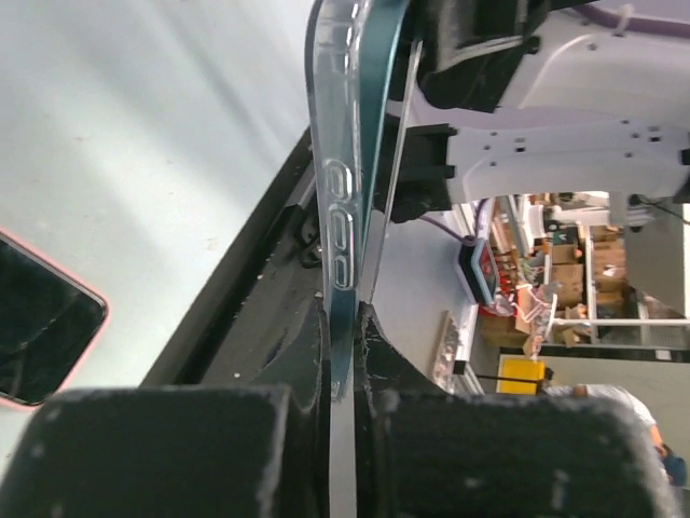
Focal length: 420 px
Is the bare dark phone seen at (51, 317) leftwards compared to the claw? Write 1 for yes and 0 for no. 1
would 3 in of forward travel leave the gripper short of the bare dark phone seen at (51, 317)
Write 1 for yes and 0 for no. 0
